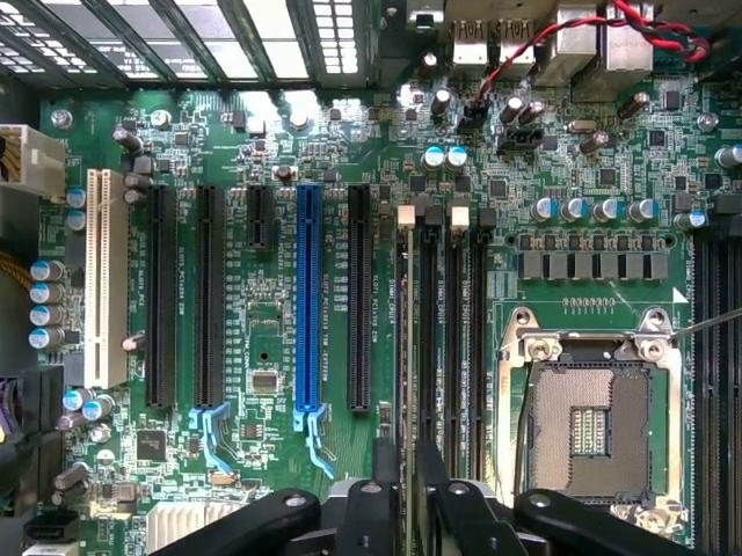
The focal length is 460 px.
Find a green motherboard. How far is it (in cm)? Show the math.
Location: (375, 309)
Opposite edges: (64, 323), (691, 310)
Apparent size = sqrt((691 - 64)^2 + (323 - 310)^2) = 627 px
Physical size: about 26.3 cm
Distance from the camera = focal length * physical size / apparent size = 460 * 26.3 / 627 = 19.3 cm
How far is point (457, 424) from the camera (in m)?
0.188
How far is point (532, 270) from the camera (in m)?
0.185
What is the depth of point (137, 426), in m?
0.190
